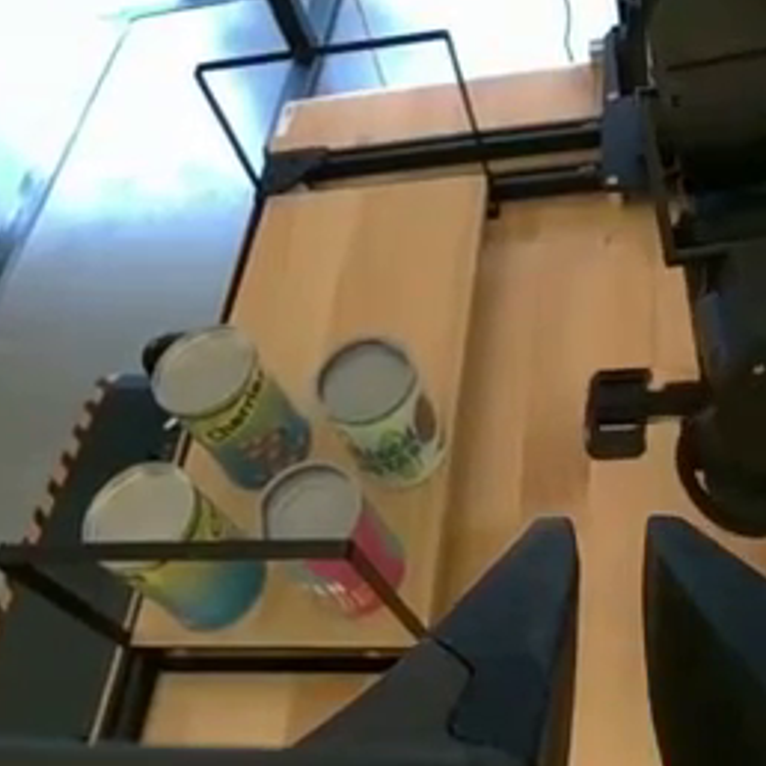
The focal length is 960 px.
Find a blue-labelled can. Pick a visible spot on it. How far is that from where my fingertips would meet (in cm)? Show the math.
Where the fingertips would meet: at (602, 558), depth ≈ 11.0 cm
Blue-labelled can: at (212, 381), depth ≈ 59.7 cm
Forward = object depth - fingertip depth = 59.7 - 11.0 = 48.7 cm
Right of the fingertips ≈ -19.7 cm
Down from the fingertips ≈ -2.4 cm
Straight-line distance = sqrt(forward^2 + right^2 + down^2) = sqrt(48.7^2 + (-19.7)^2 + (-2.4)^2) = 52.6 cm
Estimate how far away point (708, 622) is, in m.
0.078
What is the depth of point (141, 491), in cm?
55.8
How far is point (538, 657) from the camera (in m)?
0.070
